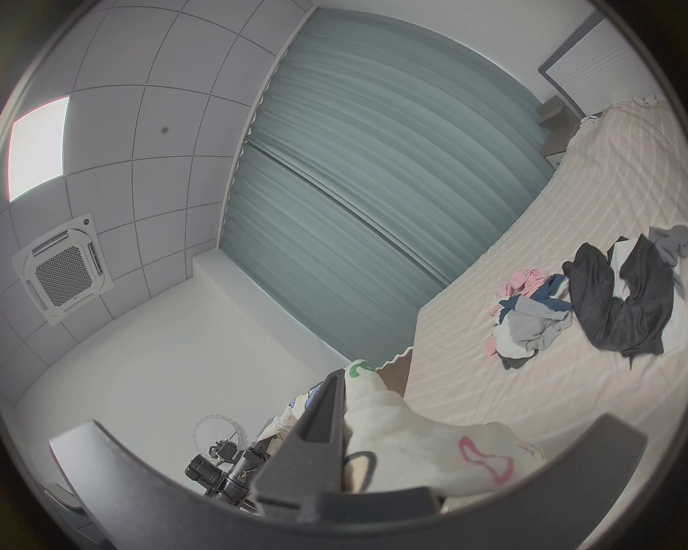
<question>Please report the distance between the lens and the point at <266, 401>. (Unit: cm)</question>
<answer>about 180.4 centimetres</answer>
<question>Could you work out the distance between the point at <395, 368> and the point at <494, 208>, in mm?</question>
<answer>about 1880 millimetres</answer>
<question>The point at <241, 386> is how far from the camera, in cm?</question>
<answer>about 178.3 centimetres</answer>
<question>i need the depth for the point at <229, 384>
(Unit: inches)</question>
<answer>about 68.1 inches</answer>
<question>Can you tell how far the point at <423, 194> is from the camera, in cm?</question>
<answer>about 130.8 centimetres</answer>
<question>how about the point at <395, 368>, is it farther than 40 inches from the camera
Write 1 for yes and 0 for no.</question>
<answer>1</answer>
